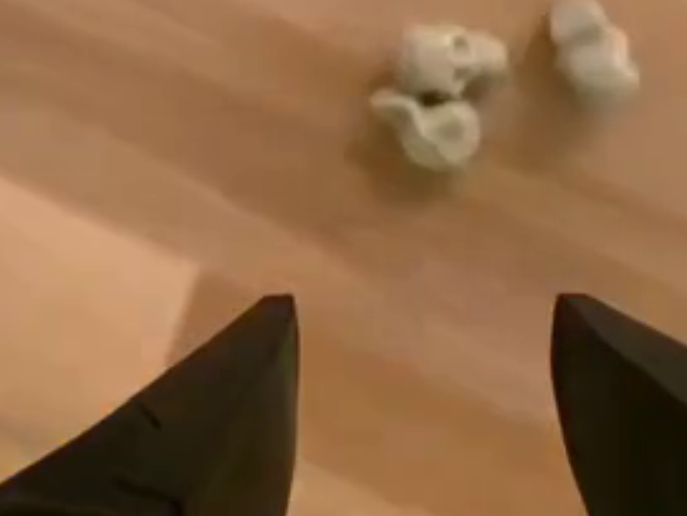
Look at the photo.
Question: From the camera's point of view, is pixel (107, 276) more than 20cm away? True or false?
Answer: false

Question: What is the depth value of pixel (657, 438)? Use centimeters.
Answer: 7.6cm

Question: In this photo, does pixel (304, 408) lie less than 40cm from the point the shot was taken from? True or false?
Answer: true

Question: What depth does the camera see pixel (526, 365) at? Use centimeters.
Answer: 16.1cm

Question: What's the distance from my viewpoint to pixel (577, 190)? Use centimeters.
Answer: 14.7cm

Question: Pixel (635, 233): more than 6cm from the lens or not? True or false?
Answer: true

